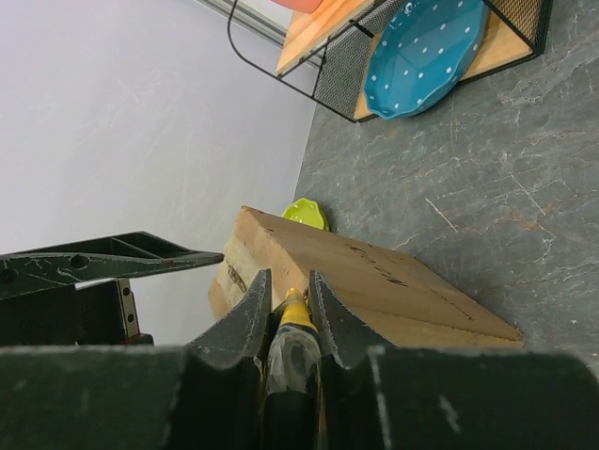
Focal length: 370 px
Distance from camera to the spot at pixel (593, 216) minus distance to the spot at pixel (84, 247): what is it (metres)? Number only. 0.058
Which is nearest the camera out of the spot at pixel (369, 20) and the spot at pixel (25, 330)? spot at pixel (25, 330)
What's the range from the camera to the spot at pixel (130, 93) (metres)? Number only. 0.673
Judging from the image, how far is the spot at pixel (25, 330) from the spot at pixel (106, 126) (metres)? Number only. 0.543
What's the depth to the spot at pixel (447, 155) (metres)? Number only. 0.438
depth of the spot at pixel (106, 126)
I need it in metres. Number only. 0.653
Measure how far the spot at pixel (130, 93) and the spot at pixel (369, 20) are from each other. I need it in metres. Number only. 0.449
